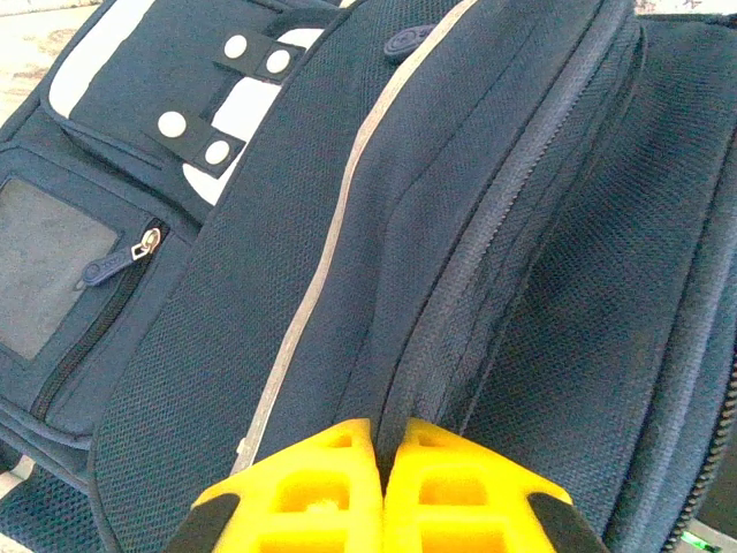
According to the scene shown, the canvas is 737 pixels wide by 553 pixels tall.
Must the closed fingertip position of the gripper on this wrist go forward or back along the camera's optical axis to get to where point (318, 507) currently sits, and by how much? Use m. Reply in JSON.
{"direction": "back", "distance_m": 0.023}

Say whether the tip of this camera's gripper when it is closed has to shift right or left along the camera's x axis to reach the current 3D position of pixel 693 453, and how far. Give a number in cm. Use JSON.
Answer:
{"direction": "right", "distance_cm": 6.4}

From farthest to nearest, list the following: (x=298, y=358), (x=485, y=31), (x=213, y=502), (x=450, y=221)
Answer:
(x=298, y=358) → (x=485, y=31) → (x=450, y=221) → (x=213, y=502)

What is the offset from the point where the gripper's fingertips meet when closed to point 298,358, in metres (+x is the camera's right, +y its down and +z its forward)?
(-0.022, -0.013, 0.031)

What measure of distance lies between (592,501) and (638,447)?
14 millimetres

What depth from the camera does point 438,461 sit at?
71mm

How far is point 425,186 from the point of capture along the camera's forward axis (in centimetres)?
9.7

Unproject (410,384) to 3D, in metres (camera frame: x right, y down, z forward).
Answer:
(0.006, 0.018, 0.076)

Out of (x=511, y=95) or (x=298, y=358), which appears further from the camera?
(x=298, y=358)

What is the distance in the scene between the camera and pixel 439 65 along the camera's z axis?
0.356 ft

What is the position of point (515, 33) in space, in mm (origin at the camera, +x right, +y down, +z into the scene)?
(31, -53, 97)

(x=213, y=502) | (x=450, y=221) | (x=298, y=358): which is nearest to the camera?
(x=213, y=502)

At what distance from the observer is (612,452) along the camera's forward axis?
0.297ft

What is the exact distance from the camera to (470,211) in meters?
0.08

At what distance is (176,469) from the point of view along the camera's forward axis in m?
0.14

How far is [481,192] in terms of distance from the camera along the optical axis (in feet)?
0.26

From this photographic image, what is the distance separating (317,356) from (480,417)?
0.04 metres

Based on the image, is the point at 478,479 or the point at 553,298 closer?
the point at 478,479

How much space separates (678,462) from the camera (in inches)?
3.57

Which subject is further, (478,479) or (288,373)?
(288,373)

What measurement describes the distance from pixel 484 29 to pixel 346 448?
0.312 feet

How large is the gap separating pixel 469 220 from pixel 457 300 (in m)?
0.01

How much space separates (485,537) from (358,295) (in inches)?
2.68

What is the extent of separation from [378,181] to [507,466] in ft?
0.24

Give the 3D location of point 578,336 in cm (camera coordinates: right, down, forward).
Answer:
(4.6, 1.3, 10.2)

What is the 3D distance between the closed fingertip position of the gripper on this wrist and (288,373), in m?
0.04

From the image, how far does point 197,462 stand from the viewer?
135 mm
